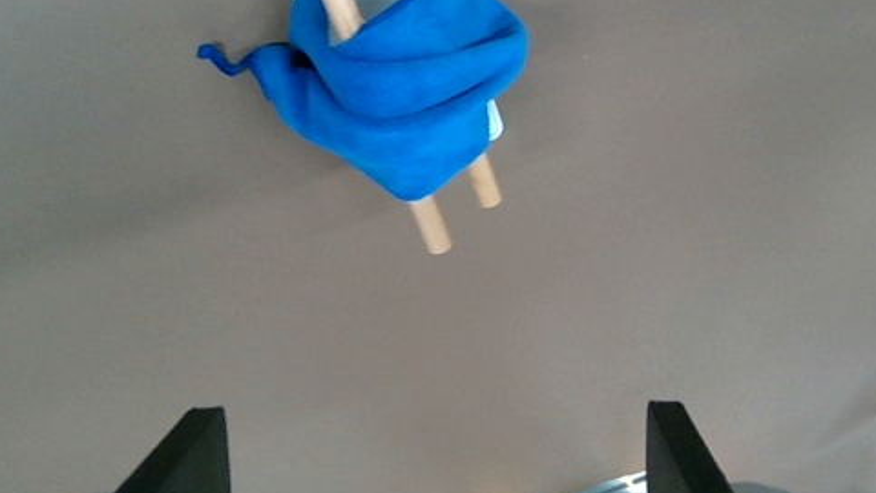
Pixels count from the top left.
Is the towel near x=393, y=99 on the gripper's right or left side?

left

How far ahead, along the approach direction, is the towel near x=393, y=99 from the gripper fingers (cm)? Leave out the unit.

21.9

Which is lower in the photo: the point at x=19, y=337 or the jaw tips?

the jaw tips

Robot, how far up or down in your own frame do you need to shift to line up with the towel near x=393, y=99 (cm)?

6.9 up

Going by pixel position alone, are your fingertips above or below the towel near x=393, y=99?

below

